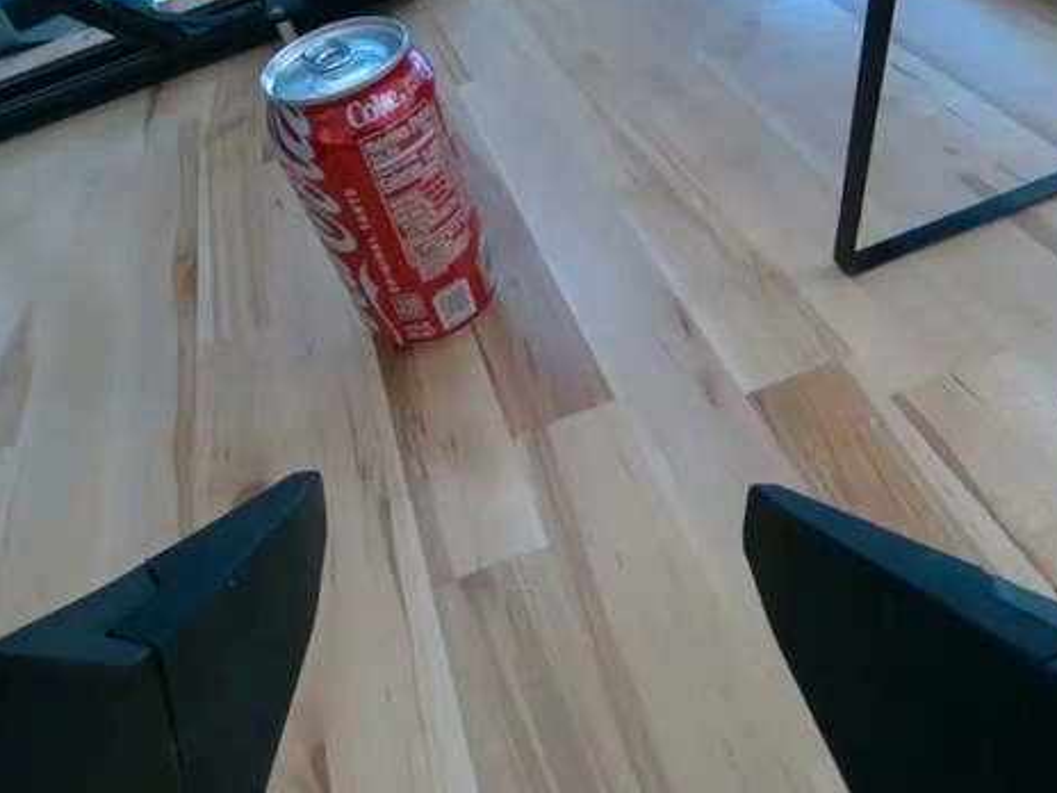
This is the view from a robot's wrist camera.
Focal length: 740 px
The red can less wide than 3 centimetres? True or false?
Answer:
False.
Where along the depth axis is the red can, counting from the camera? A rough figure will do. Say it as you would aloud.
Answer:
Twenty-five centimetres.
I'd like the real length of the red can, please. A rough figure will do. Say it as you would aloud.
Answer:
Thirteen centimetres.
